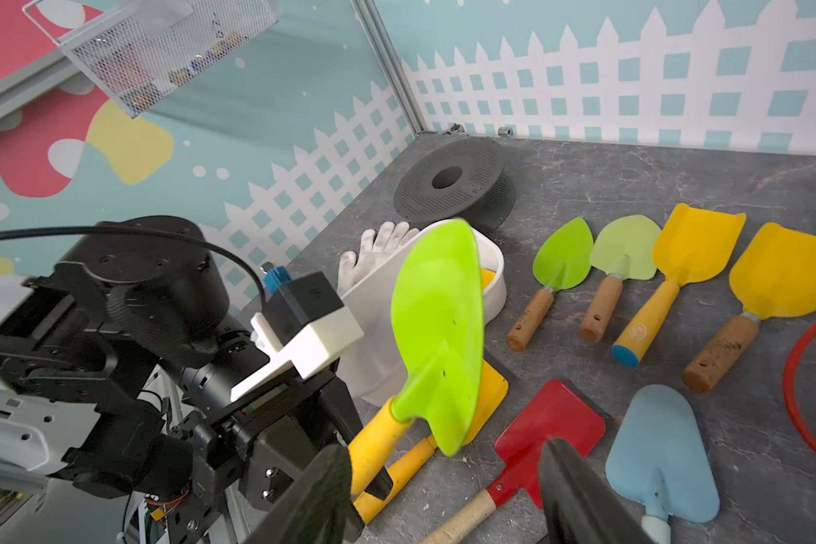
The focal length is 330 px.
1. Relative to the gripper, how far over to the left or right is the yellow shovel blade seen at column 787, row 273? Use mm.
Maybe 320 millimeters right.
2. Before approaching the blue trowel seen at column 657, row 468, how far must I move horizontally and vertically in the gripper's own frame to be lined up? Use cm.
The alignment correction needed for the blue trowel seen at column 657, row 468 in the end effector's frame is 17.2 centimeters right and 15.6 centimeters down.
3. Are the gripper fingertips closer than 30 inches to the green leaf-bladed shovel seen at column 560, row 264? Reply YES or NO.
YES
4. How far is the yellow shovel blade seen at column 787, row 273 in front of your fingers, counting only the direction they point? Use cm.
Something like 21.8 centimeters.
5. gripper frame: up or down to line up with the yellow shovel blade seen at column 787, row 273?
For pointing at the yellow shovel blade seen at column 787, row 273, the required vertical shift in gripper coordinates is down.
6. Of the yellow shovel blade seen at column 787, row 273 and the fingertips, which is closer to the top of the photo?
The yellow shovel blade seen at column 787, row 273 is closer to the top edge than the fingertips.
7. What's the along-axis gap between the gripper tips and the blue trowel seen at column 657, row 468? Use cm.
11.4 centimeters more.
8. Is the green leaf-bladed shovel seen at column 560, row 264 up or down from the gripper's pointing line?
For pointing at the green leaf-bladed shovel seen at column 560, row 264, the required vertical shift in the tool frame is down.
